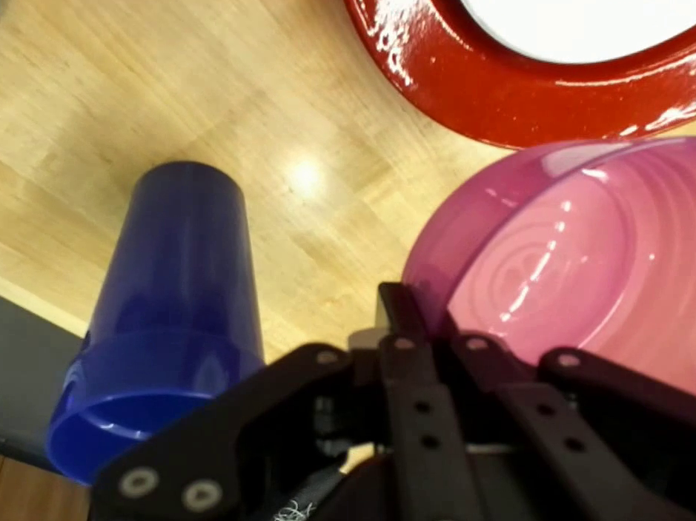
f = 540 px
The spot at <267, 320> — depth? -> From the lens, the spot at <267, 320> is about 40.6cm away.
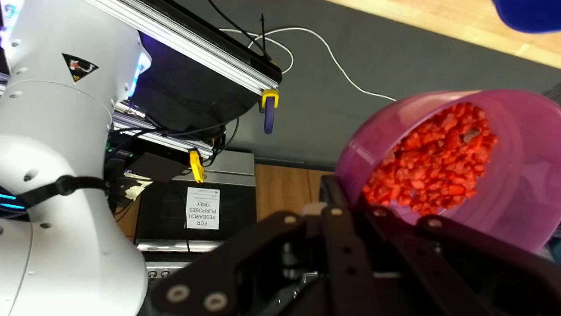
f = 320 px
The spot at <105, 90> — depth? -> From the lens, the spot at <105, 90> is about 40.6cm away.
